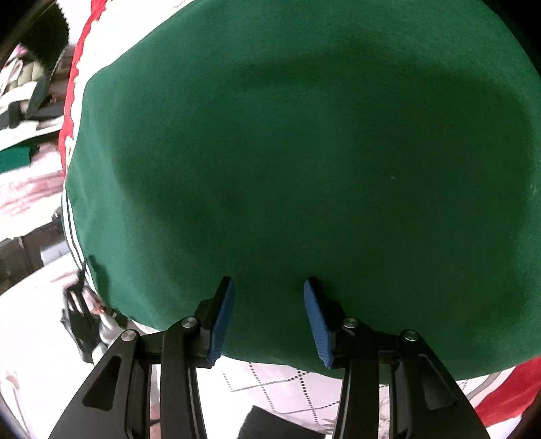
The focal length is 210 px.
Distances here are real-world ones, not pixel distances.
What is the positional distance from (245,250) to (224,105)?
0.266 feet

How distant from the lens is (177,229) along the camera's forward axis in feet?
0.405

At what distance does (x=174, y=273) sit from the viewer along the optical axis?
137 millimetres

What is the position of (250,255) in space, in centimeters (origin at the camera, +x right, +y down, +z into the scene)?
(-1.2, 1.5, 11.7)

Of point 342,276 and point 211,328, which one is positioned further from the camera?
point 342,276

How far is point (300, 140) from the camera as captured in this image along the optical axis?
3.66 inches

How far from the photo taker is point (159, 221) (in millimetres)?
126

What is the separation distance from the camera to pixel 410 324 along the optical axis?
10.3 centimetres

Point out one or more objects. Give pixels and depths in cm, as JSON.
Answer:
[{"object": "plain green cloth", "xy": [304, 151], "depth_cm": 9.4}]

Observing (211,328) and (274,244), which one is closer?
(211,328)

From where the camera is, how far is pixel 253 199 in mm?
107

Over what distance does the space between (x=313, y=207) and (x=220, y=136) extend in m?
0.062

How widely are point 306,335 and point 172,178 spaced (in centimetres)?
13.3

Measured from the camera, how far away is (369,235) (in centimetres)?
9.8

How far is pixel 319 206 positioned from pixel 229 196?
4.7 centimetres

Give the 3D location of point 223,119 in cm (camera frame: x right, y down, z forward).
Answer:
(-2.5, -5.8, 9.6)

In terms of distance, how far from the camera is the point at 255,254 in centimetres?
11.6
